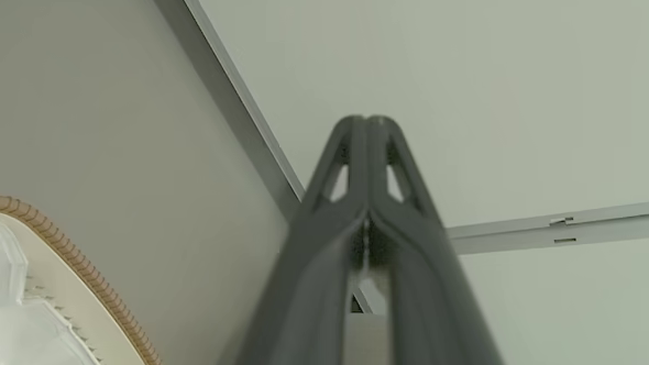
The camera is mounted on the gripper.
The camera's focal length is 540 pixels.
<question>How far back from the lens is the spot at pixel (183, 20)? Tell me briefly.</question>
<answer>I'd say 81.7 cm.</answer>
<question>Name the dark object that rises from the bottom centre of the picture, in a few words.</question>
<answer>A robot gripper's closed fingers</answer>
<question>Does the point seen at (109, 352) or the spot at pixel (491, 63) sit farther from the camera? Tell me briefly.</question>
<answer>The spot at pixel (491, 63) is further.</answer>
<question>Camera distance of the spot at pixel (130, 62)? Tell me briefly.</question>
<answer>The depth is 70.6 cm.</answer>
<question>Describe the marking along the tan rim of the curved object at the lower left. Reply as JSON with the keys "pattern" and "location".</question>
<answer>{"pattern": "evenly repeated stitch-like marks", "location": "along the curved tan rim"}</answer>
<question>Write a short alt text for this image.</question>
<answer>Closed gripper beneath pale ceiling panels</answer>
